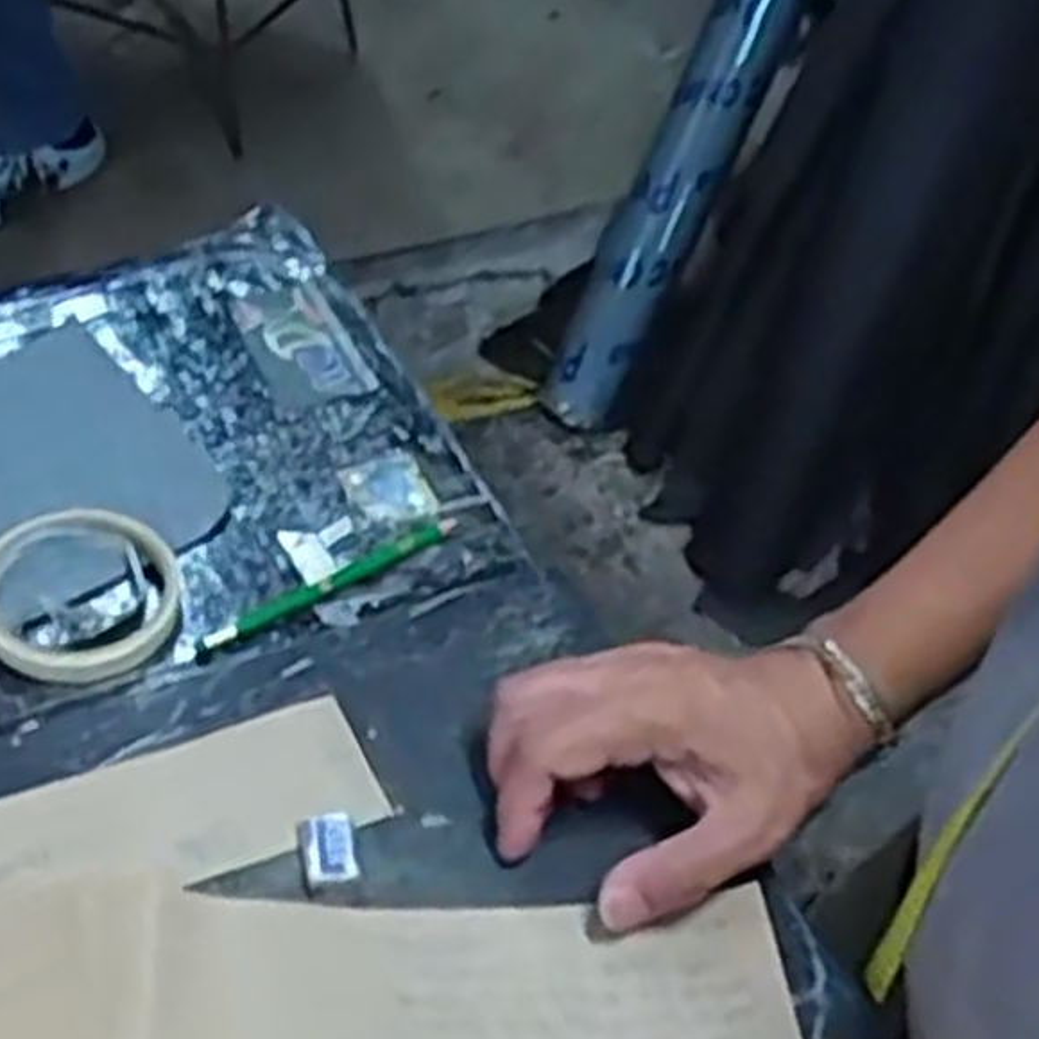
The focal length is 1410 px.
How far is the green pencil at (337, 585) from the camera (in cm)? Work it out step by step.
Opposite edges: (195, 652), (455, 523)
True size across the line of sight ≈ 12.9 cm
Apparent size = √((455 - 195)² + (652 - 523)²) = 290 px
Distance from the camera = focal length × true size / apparent size = 1410 × 12.9 / 290 = 62.7 cm
